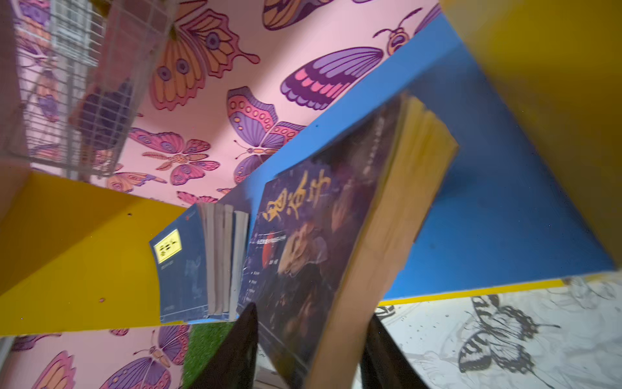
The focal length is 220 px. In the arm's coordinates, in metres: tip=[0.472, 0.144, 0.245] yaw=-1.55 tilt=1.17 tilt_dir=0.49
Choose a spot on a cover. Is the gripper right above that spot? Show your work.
Cover: at (316, 201)
Where the gripper would land: (309, 314)
Gap right in the picture ≈ -0.011 m (measured in the arm's xy plane; from this camera angle, the point appears right of the landing spot)
Gap up in the picture ≈ 0.061 m
Picture right, in the arm's axes = (cos(yaw), sin(yaw)) = (cos(-1.55), sin(-1.55)) = (0.021, -1.000)
Picture up, in the arm's axes = (-sin(yaw), cos(yaw)) = (1.000, 0.021)
Move = gap right · picture right + gap up · picture up = -0.011 · (0.021, -1.000) + 0.061 · (1.000, 0.021) = (0.061, 0.012) m
New position = tip + move = (0.472, 0.144) + (0.061, 0.012) = (0.533, 0.156) m
Distance to move = √(0.061² + 0.012²) = 0.062 m
Lined up (within 0.02 m)? 0.062 ≥ 0.02, so no
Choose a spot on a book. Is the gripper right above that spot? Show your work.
Book: at (195, 247)
Where the gripper would land: (309, 314)
Gap right in the picture ≈ -0.228 m
Gap up in the picture ≈ 0.076 m
Picture right, in the arm's axes = (cos(yaw), sin(yaw)) = (cos(-1.55), sin(-1.55)) = (0.021, -1.000)
Picture up, in the arm's axes = (-sin(yaw), cos(yaw)) = (1.000, 0.021)
Move = gap right · picture right + gap up · picture up = -0.228 · (0.021, -1.000) + 0.076 · (1.000, 0.021) = (0.071, 0.230) m
New position = tip + move = (0.472, 0.144) + (0.071, 0.230) = (0.543, 0.374) m
Distance to move = √(0.071² + 0.230²) = 0.241 m
Lined up (within 0.02 m)? 0.241 ≥ 0.02, so no
